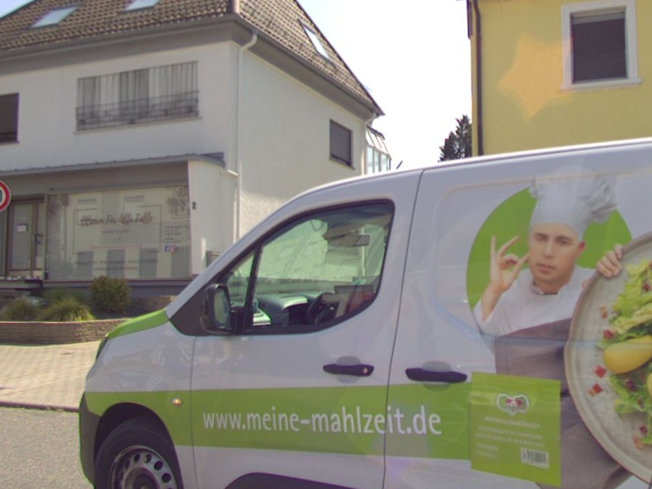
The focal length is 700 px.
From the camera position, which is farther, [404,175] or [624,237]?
[404,175]

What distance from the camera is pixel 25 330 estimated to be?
42.9ft

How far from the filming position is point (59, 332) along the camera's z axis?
1292cm

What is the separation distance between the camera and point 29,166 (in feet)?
67.1

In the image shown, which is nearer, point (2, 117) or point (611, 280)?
point (611, 280)

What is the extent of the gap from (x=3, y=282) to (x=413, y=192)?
18934 mm

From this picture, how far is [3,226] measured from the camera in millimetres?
20595

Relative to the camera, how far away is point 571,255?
2.14 meters

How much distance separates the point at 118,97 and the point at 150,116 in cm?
126

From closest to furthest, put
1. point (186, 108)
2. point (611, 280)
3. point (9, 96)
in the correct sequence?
point (611, 280)
point (186, 108)
point (9, 96)

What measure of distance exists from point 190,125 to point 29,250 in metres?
6.03

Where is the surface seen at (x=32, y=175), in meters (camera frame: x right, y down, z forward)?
(-7.42, -1.72, 18.67)

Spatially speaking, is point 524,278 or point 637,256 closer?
point 637,256

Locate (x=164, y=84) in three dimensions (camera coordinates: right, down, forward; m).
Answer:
(-4.17, -4.10, 18.80)

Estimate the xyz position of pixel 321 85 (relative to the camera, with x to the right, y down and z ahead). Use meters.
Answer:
(-0.09, -4.83, 21.93)

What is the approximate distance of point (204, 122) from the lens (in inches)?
708

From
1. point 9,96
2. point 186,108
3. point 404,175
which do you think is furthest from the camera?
point 9,96

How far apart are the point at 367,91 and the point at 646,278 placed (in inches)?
953

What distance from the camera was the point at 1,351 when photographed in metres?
12.4

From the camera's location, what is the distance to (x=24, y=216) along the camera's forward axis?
67.2 ft

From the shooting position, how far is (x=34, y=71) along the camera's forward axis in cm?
2046

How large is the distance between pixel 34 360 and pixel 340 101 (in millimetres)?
14740

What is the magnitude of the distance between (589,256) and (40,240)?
2002 cm
